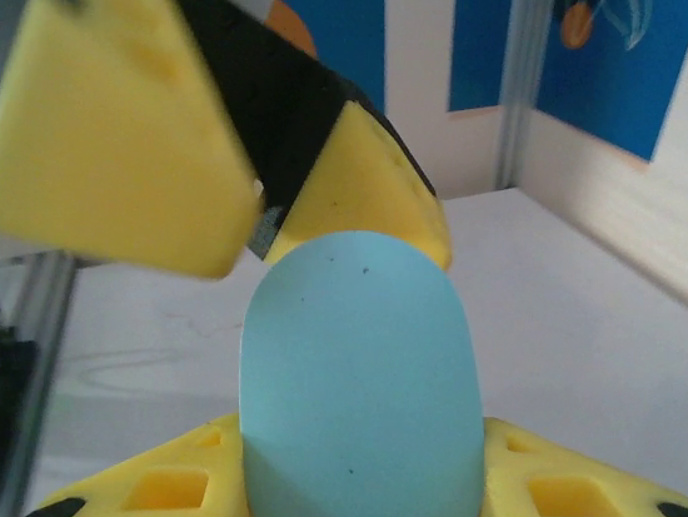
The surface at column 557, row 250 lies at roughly 68.0 cm from the camera.
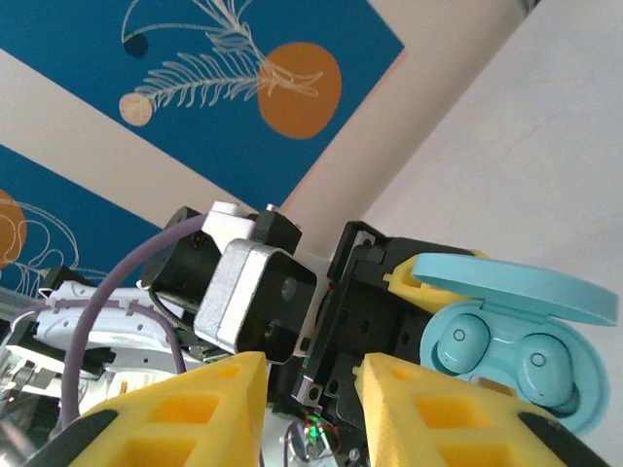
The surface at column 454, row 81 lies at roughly 76.9 cm from the camera.
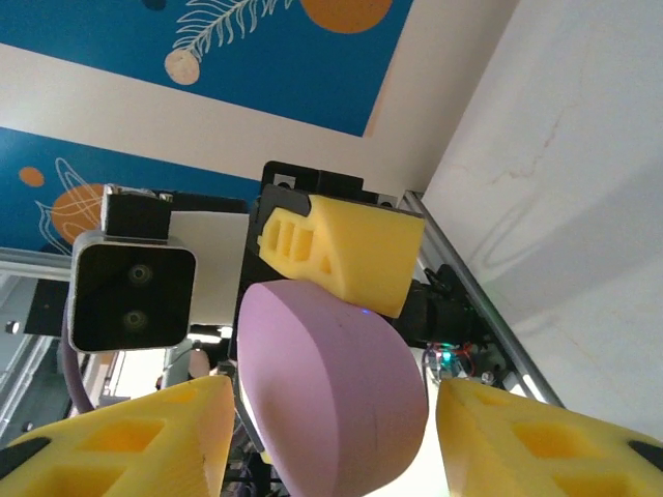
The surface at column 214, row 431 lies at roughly 8.0 cm from the camera.
